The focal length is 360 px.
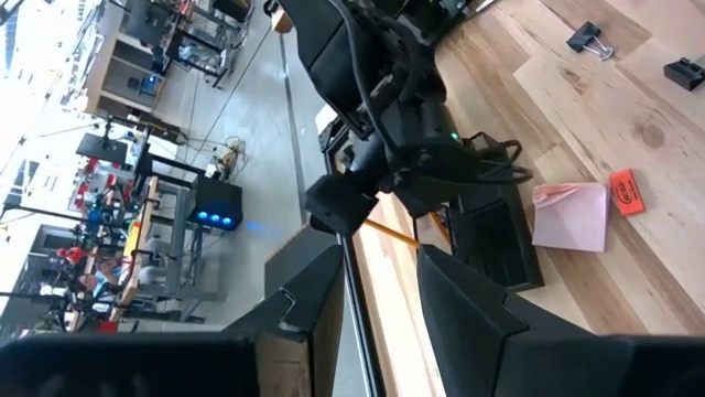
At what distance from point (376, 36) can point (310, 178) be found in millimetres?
2574

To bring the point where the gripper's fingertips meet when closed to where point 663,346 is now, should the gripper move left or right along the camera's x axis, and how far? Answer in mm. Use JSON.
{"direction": "right", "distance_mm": 20}

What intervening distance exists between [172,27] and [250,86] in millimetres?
1548

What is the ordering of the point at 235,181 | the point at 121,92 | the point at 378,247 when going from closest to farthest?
the point at 378,247, the point at 235,181, the point at 121,92

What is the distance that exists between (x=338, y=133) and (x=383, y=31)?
583 millimetres

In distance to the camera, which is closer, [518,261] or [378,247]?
[518,261]

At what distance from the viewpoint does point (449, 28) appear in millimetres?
662

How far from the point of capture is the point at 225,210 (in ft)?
12.019

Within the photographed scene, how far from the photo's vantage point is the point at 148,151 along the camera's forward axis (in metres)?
4.054

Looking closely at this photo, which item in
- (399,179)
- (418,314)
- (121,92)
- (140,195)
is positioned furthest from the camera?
(121,92)

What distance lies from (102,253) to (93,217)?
44.8 cm

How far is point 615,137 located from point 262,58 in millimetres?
4911

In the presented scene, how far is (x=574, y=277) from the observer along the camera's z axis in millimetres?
397

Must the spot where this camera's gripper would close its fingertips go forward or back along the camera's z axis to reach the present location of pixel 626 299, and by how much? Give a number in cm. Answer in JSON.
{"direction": "forward", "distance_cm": 24.5}

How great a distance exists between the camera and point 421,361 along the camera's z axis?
0.524 meters

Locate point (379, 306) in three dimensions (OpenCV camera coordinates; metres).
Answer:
(0.043, 0.182, 0.623)

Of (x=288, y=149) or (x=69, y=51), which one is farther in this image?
(x=69, y=51)

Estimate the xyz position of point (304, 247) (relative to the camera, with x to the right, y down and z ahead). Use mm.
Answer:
(-369, 338, 2623)

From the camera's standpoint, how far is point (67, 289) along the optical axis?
3324 mm

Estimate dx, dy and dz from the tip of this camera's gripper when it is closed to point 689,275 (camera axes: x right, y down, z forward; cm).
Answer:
(29.6, 4.8, 21.4)

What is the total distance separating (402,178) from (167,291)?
139.97 inches

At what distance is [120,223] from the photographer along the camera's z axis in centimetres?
358.0

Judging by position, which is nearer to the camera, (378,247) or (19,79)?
(378,247)

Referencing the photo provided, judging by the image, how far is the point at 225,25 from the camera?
561.1cm

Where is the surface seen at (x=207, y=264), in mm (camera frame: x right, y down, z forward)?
(-1697, 721, 4099)

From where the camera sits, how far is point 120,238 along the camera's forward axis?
359.3cm

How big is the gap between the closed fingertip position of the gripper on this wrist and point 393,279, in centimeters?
52.0
